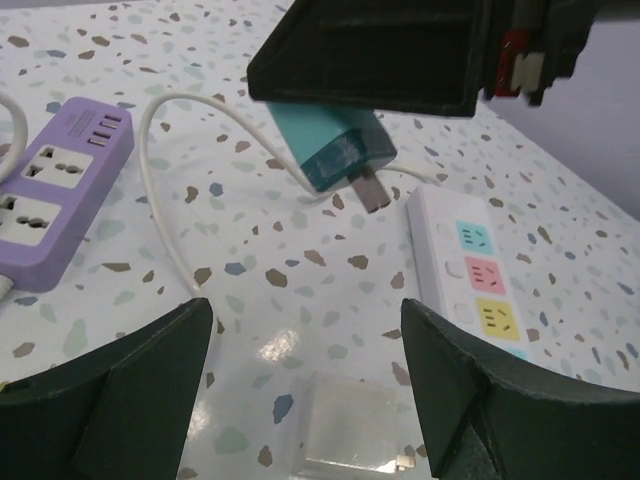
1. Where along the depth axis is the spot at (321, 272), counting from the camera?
32.2 centimetres, roughly.
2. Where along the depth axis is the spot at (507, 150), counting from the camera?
55.0 centimetres, roughly.
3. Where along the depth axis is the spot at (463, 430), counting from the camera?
8.5 centimetres, roughly.
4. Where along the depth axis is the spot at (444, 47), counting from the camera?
10.2 centimetres, roughly.
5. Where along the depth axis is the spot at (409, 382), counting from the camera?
28.9 centimetres, roughly.
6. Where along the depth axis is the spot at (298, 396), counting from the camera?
25.7 centimetres, roughly.
